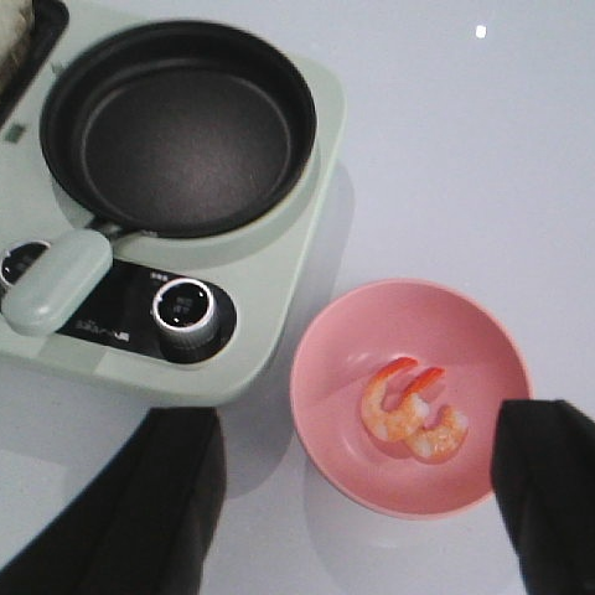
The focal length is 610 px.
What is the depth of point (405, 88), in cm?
52.3
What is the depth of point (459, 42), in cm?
55.6
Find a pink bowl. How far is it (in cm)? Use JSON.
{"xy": [382, 321], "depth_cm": 37.0}
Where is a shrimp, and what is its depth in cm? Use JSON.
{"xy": [431, 445], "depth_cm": 35.8}
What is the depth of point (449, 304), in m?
0.363
